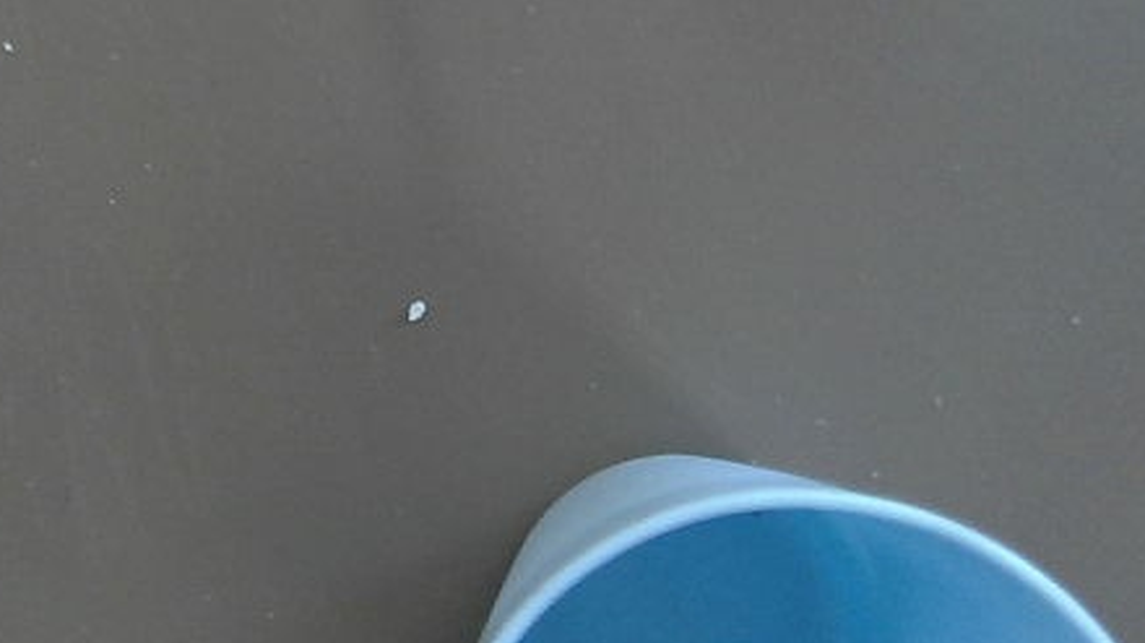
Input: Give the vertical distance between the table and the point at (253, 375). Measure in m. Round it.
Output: Its height is 0.00 metres.
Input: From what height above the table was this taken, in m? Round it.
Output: The camera is at 0.21 metres.
